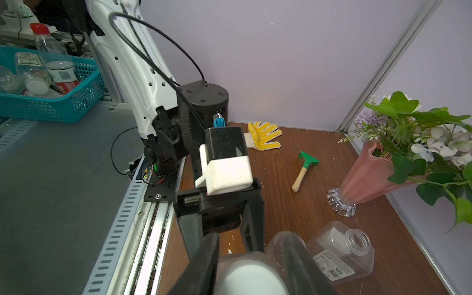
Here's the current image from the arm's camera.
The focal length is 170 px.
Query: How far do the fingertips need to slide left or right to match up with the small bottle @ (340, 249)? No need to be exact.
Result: Roughly 18cm to the right.
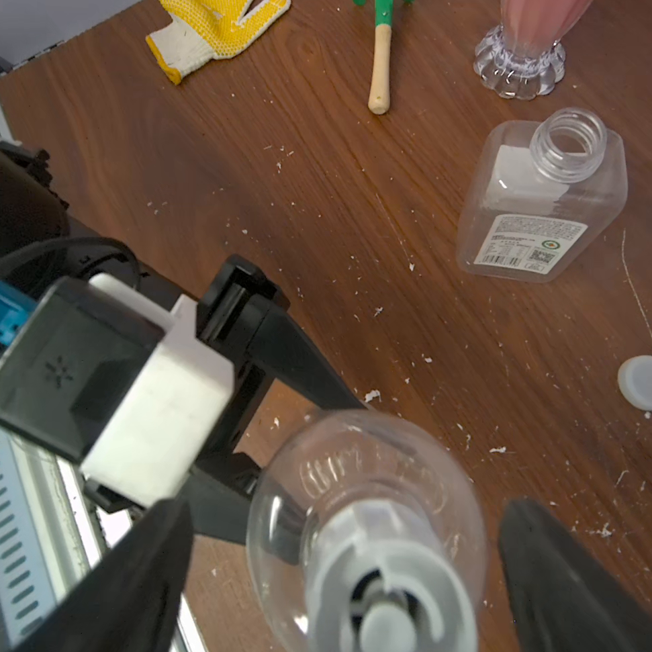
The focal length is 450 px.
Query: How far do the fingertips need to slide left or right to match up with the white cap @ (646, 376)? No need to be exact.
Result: Roughly 26cm to the right.
